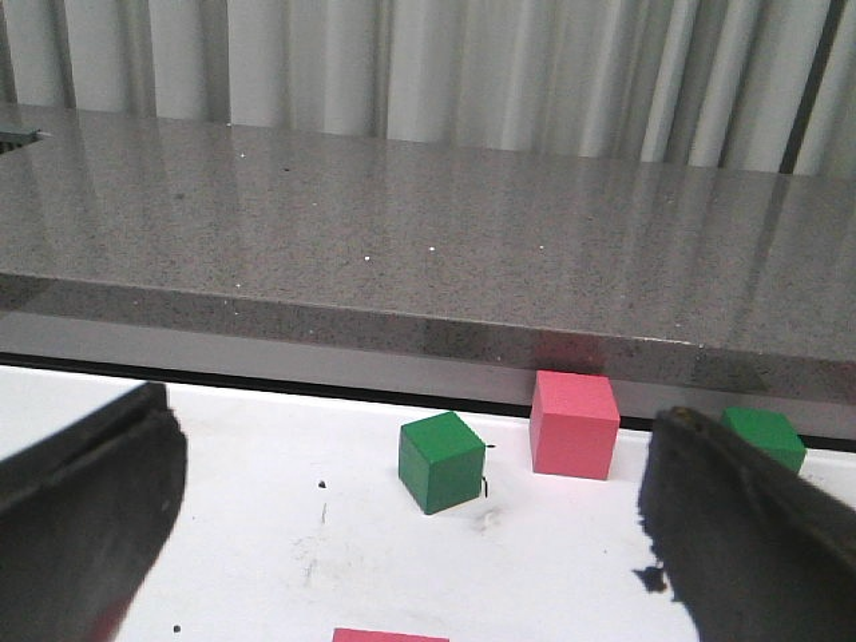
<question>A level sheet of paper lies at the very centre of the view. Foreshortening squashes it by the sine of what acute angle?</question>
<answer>29 degrees</answer>
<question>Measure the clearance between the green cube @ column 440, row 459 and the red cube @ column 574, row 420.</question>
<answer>55 mm</answer>
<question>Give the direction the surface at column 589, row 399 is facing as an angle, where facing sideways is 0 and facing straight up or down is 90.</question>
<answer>89 degrees</answer>
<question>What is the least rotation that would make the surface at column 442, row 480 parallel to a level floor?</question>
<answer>89 degrees</answer>
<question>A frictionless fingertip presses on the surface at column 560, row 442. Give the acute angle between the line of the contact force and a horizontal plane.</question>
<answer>0 degrees</answer>
